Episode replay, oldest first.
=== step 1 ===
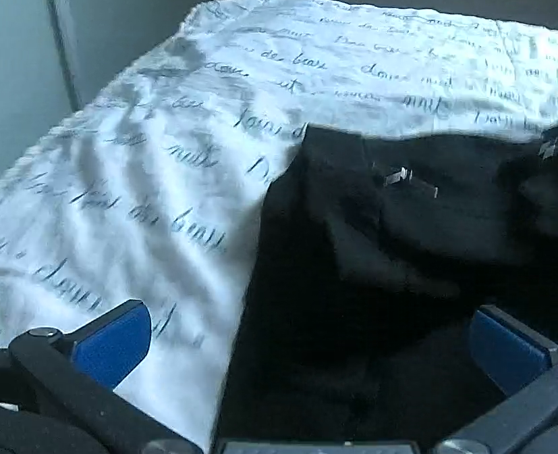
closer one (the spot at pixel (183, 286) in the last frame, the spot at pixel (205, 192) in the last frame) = The spot at pixel (183, 286) in the last frame.
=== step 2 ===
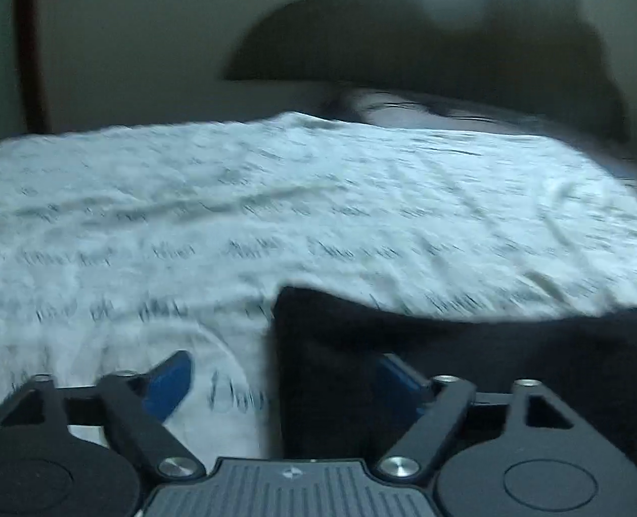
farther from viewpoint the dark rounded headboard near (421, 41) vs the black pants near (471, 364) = The dark rounded headboard.
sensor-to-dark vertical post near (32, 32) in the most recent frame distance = 0.856 m.
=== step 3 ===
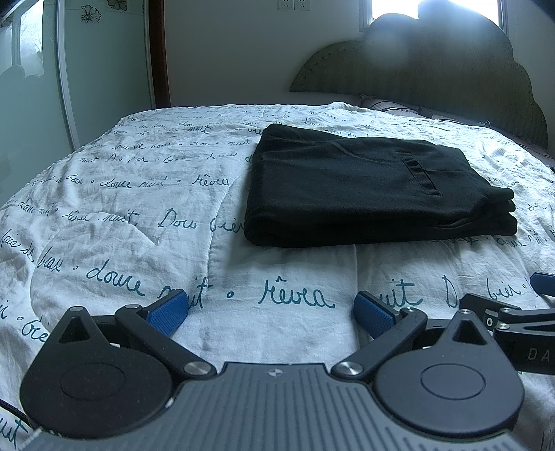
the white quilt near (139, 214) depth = 0.199 m.
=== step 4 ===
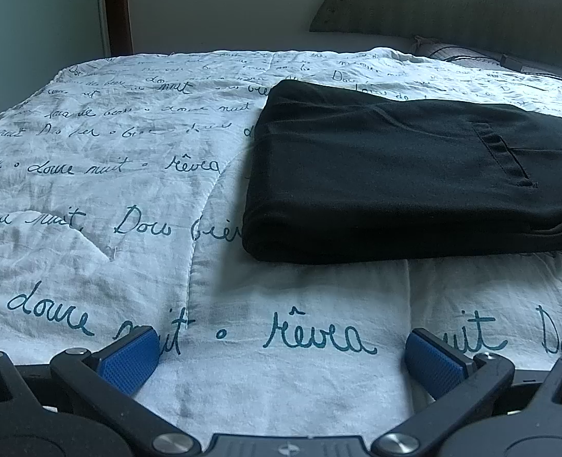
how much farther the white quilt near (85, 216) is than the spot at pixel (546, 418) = 0.145 m.
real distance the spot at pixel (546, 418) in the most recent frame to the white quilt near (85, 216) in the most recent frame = 0.226 m.
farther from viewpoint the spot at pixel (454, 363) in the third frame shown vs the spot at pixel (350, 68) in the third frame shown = The spot at pixel (350, 68) in the third frame shown.
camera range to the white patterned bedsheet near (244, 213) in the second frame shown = 0.318 m.
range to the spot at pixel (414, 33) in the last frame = 1.200 m.
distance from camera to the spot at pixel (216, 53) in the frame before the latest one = 1.138 m.
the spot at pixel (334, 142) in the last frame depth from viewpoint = 0.241 m.
